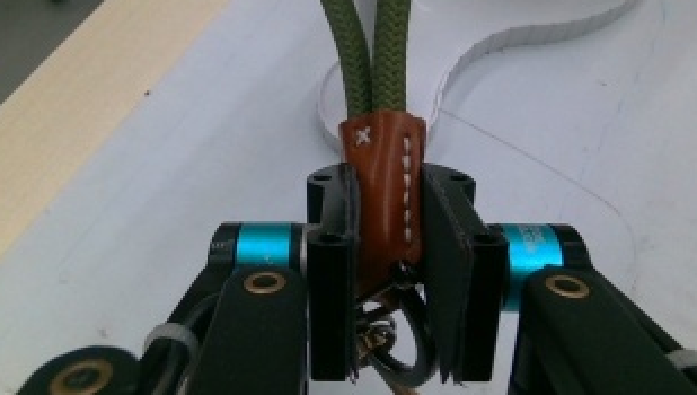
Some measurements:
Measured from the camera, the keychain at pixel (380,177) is 95 millimetres away.
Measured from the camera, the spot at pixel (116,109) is 268 millimetres away.
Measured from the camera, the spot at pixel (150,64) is 276 millimetres away.
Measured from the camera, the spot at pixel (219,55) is 256 millimetres away.
